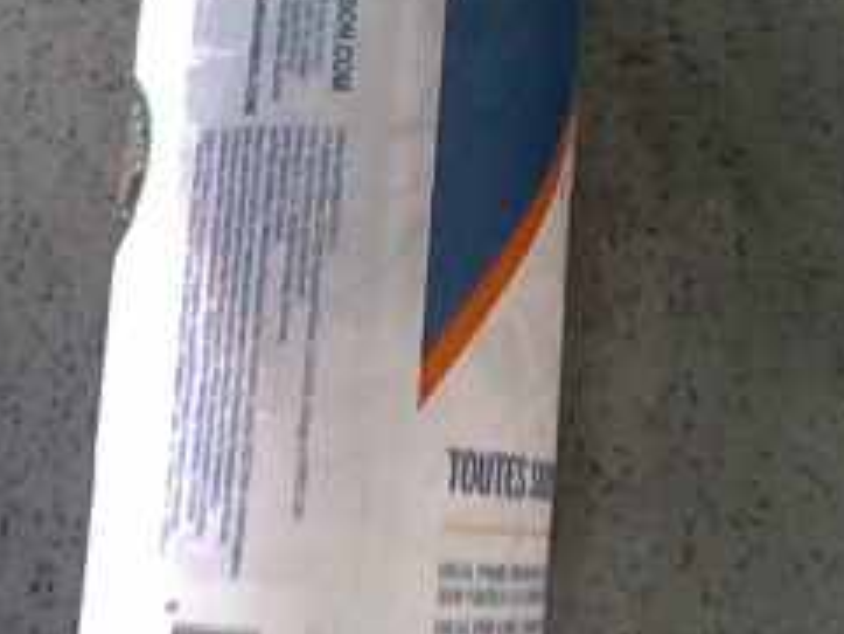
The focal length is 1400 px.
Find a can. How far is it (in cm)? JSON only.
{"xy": [358, 229], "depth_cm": 19.8}
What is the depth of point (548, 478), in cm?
21.7
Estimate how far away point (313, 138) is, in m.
0.199
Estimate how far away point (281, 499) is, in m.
0.193
